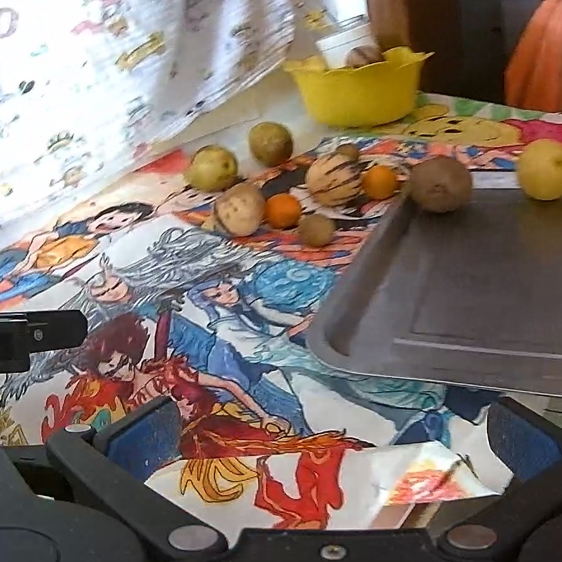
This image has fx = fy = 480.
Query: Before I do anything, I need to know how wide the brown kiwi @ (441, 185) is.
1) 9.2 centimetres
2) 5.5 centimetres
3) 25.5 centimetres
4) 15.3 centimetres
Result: 2
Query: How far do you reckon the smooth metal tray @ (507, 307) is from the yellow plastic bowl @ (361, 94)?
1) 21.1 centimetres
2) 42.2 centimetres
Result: 2
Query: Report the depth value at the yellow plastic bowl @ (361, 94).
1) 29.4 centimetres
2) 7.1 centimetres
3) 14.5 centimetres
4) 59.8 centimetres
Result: 4
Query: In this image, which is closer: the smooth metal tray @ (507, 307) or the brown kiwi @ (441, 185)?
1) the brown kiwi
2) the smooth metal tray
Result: 2
